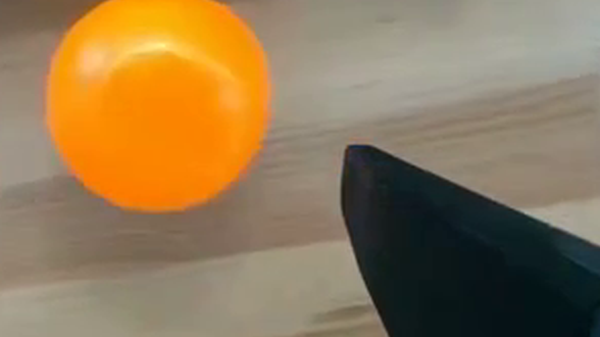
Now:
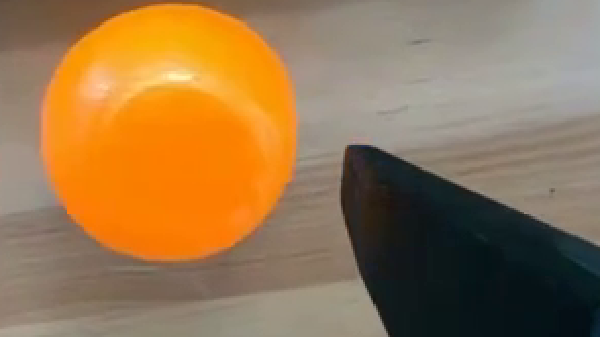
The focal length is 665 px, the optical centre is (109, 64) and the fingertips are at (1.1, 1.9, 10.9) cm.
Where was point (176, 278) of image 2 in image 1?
[172, 241]
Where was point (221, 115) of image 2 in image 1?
[200, 81]
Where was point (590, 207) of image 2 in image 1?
[557, 168]
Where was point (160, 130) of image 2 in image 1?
[147, 95]
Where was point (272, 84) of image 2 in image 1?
[246, 55]
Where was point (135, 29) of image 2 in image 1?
[124, 10]
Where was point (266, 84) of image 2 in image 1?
[240, 55]
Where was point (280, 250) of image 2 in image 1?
[267, 213]
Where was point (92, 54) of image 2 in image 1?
[88, 33]
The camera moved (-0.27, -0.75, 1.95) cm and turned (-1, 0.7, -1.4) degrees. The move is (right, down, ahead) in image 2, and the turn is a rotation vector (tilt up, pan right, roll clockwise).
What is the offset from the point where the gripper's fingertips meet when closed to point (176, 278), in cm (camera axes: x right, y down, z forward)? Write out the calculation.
Same point in image 1: (172, 241)
Lens distortion: small
Without the rotation = (172, 241) rotated by (1, -0.7, 1.4) degrees = (159, 230)
Shift in y = 230 − 278 = -48 px
Pixels from centre = 230 − 64 = 166 px
Depth = (focal length × move down − pixels from centre × move ahead) / shift = (665 × (-0.75) − 166 × 1.95) / (-48) = (-498.75 − 323.7) / (-48) = -822.45 / (-48) = 17.1 cm
Right of the camera = (x − centre x) × depth / focal length = (176 − 109) × 17.1 / 665 = 1.7 cm
Down from the camera = (y − centre y) × depth / focal length = (278 − 64) × 17.1 / 665 = 5.5 cm
Offset = (right, down, depth) − fingertips = (1.7, 5.5, 17.1) − (1.1, 1.9, 10.9) = (0.6, 3.6, 6.2) cm
Would the fingertips close on that exact spot? no
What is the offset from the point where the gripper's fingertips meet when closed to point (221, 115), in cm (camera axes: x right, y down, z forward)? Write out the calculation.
Same point in image 1: (200, 81)
Lens distortion: small
Without the rotation = (200, 81) rotated by (1, -0.7, 1.4) degrees = (191, 71)
Shift in y = 71 − 115 = -44 px
Pixels from centre = 71 − 64 = 7 px
Depth = (focal length × move down − pixels from centre × move ahead) / shift = (665 × (-0.75) − 7 × 1.95) / (-44) = (-498.75 − 13.65) / (-44) = -512.4 / (-44) = 11.6 cm
Right of the camera = (x − centre x) × depth / focal length = (221 − 109) × 11.6 / 665 = 2.0 cm
Down from the camera = (y − centre y) × depth / focal length = (115 − 64) × 11.6 / 665 = 0.9 cm
Offset = (right, down, depth) − fingertips = (2.0, 0.9, 11.6) − (1.1, 1.9, 10.9) = (0.9, -1.0, 0.7) cm
Would the fingertips close on that exact spot? maybe
